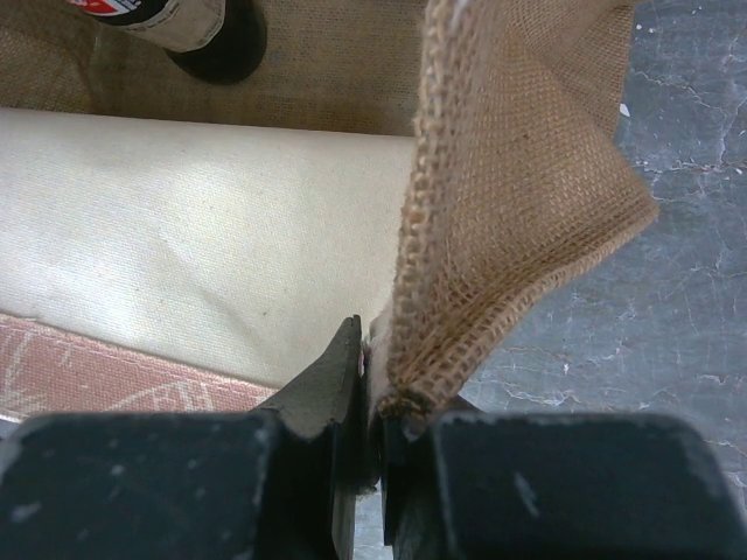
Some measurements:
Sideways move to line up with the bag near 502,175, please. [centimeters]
It comes to 3.1 centimeters to the right.
